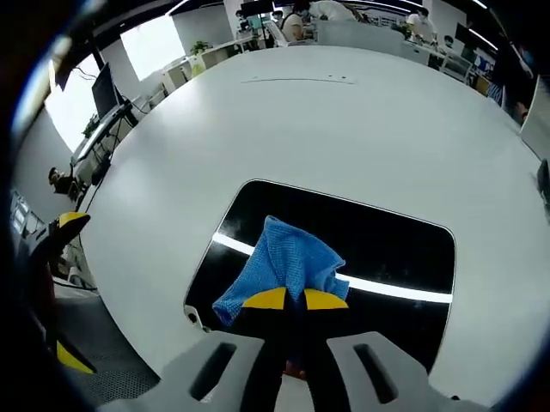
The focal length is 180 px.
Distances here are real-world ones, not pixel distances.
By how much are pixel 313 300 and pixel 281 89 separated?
0.397 metres

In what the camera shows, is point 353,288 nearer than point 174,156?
Yes

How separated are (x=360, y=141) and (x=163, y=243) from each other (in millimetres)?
281

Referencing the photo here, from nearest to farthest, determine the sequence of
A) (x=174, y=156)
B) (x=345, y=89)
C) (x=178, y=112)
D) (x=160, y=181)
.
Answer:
1. (x=160, y=181)
2. (x=174, y=156)
3. (x=345, y=89)
4. (x=178, y=112)

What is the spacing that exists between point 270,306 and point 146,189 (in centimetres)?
28.6

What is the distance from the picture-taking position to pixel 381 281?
12.2 cm

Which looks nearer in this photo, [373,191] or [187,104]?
[373,191]

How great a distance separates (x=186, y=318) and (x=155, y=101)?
5.262m

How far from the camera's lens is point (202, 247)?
0.169 meters

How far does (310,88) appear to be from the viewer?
320 mm

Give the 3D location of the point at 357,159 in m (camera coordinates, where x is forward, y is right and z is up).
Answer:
(0.197, 0.086, 0.058)

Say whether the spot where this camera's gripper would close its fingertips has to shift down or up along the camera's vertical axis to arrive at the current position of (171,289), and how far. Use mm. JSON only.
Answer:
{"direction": "down", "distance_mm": 30}

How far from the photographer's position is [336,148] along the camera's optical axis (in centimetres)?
21.0

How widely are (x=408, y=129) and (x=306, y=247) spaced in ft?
0.854

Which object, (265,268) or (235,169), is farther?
(235,169)

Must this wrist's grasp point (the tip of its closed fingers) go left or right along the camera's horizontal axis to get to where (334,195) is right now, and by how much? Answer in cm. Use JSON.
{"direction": "right", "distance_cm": 3.8}

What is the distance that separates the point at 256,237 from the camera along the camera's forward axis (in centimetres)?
16.1

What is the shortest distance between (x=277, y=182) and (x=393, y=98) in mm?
323

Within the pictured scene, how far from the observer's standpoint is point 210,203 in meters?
0.196

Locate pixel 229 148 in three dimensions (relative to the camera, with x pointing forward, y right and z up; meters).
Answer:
(0.243, -0.081, 0.086)

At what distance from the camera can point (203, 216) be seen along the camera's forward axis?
0.618ft

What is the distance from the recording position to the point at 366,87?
307mm

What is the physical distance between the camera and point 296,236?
11.8 cm

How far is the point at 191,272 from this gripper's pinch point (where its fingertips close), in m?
0.110

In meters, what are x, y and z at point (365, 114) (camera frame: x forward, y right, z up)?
(0.247, 0.132, 0.154)

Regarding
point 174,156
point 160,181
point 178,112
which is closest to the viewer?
point 160,181

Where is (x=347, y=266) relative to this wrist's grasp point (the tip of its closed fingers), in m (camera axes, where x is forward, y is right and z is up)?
(0.007, 0.039, 0.008)
